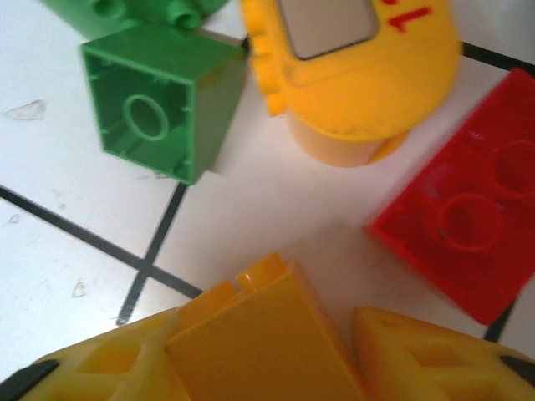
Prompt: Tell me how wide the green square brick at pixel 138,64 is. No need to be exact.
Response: roughly 39 mm

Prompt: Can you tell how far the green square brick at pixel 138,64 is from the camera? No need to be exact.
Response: Somewhere near 77 mm.

